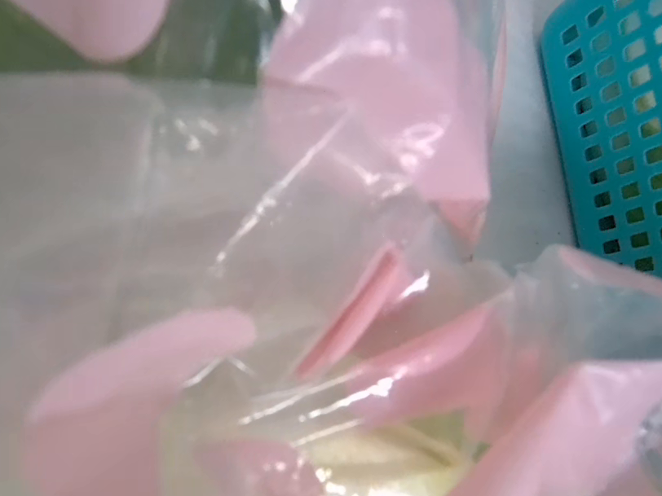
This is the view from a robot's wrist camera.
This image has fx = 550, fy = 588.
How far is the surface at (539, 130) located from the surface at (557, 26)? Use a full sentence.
The segment joining the surface at (539, 130) and the surface at (557, 26) has a length of 4.4 cm.

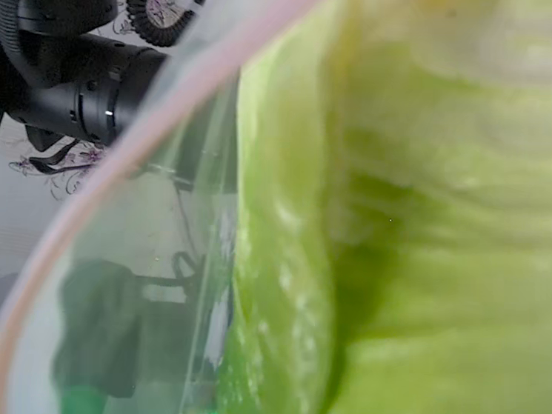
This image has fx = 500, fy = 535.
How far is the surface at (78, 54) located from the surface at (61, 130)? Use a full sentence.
The segment joining the surface at (78, 54) and the surface at (61, 130) has a length of 3.9 cm.

